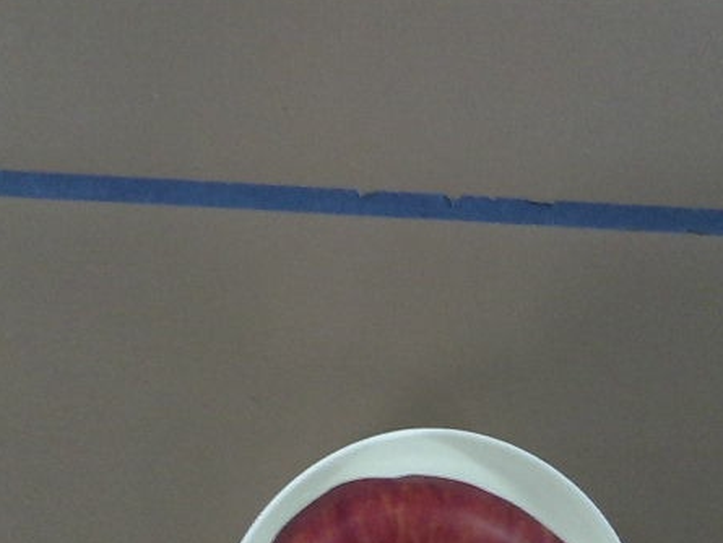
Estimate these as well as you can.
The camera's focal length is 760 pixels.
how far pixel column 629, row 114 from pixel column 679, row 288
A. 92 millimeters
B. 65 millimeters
B. 65 millimeters
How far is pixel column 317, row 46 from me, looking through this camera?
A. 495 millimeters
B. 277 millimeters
B. 277 millimeters
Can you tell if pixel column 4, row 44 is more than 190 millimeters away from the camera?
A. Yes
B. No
A. Yes
